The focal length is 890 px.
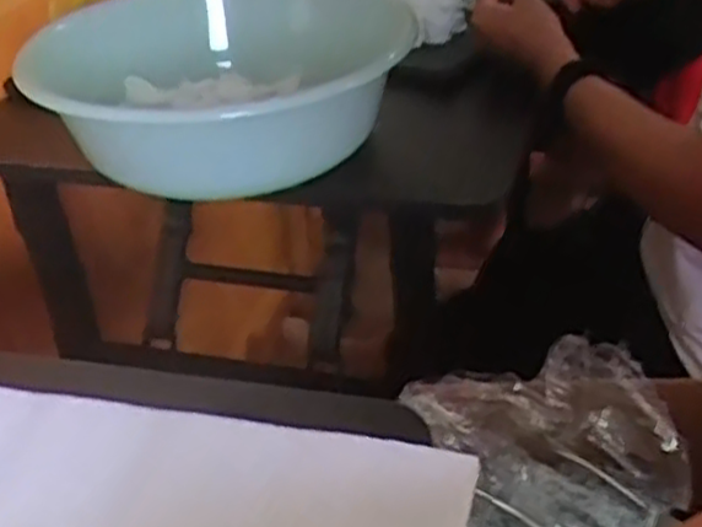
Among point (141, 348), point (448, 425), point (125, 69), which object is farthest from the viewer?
point (141, 348)

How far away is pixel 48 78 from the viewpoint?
67.3cm

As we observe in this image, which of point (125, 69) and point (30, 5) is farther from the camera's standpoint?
point (30, 5)

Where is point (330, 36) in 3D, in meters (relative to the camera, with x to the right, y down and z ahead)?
(-0.017, -0.190, 0.739)

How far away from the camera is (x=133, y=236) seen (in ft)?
2.834

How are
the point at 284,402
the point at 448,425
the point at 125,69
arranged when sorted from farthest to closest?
the point at 125,69 > the point at 448,425 > the point at 284,402

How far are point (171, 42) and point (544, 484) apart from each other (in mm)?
457

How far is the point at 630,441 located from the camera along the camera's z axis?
657 millimetres

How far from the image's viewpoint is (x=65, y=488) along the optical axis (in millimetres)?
413

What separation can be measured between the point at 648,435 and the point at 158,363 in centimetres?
44.6

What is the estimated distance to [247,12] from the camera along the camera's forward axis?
2.504 ft

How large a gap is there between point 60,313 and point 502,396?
0.435 meters

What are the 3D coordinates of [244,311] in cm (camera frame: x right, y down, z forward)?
(-17.9, 8.0, 149.7)

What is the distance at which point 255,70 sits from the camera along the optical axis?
0.770 m

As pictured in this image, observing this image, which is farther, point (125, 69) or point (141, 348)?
point (141, 348)

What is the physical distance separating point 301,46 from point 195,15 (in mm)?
93

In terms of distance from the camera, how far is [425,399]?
0.627 meters

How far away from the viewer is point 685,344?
2.584 ft

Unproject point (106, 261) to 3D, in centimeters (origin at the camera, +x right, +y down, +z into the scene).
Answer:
(-24.3, -0.2, 88.3)

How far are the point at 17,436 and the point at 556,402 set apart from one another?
39.0cm

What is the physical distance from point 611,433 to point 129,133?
41.0cm

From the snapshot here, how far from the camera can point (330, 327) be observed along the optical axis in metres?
0.806

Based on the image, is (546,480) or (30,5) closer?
(546,480)
